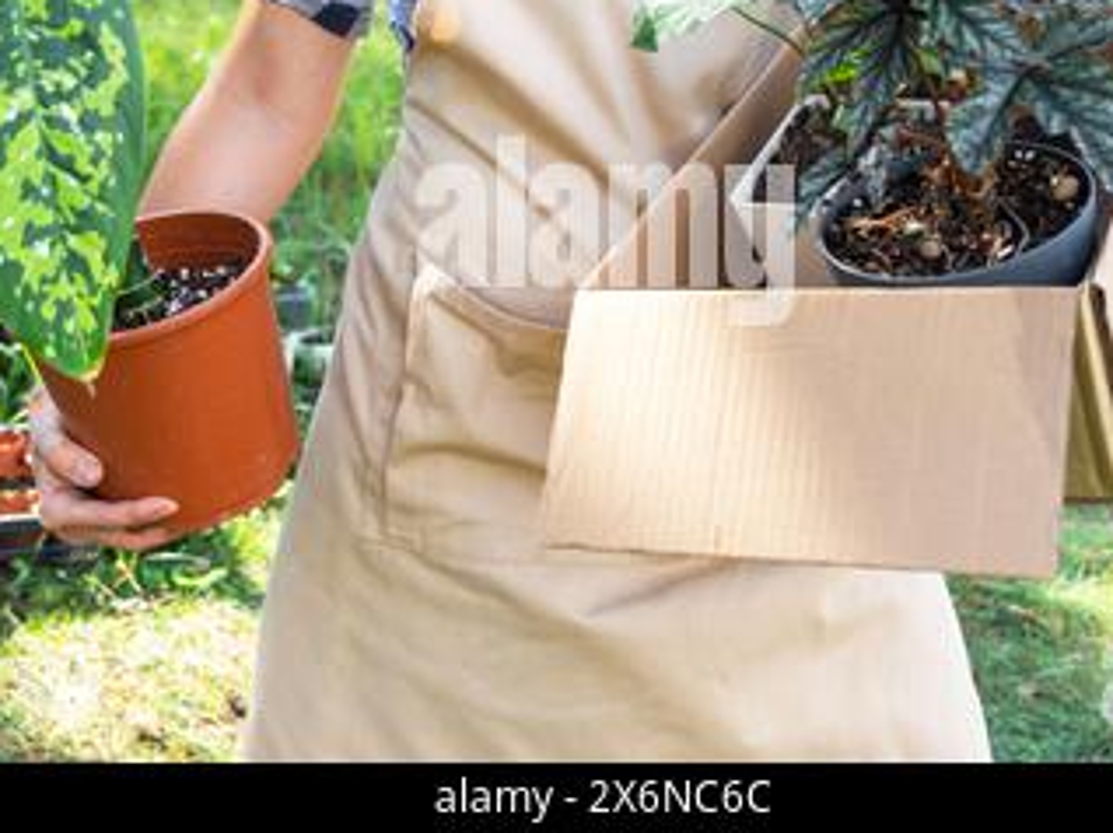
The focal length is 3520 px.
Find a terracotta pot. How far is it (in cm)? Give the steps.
Pixel: (194, 386)
Opposite edges: (169, 526), (222, 215)
Apparent size = √((222 - 169)² + (526 - 215)²) = 315 px
Real size ≈ 20.4 cm
Distance = focal length · real size / apparent size = 3520 · 20.4 / 315 = 228.0 cm
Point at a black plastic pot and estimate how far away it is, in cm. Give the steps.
Pixel: (1002, 274)
Opposite edges: (827, 264), (1097, 236)
Apparent size = √((1097 - 827)² + (264 - 236)²) = 271 px
Real size ≈ 15.4 cm
Distance = focal length · real size / apparent size = 3520 · 15.4 / 271 = 200.0 cm
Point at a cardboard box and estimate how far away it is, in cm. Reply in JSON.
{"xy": [887, 369], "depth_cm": 196.0}
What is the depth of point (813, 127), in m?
2.164
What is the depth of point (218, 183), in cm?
243.9
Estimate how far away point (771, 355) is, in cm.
198.3
